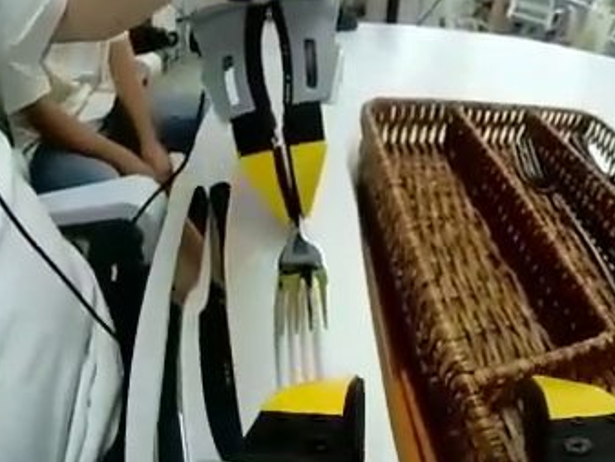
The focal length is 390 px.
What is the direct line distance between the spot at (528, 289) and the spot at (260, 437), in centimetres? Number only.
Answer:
19.5
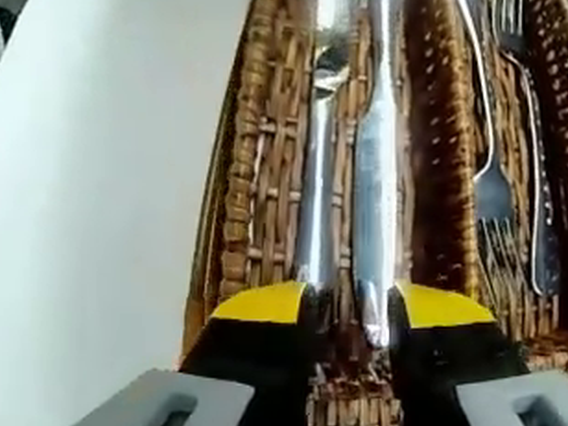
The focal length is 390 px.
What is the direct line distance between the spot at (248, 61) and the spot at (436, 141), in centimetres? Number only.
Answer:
9.0
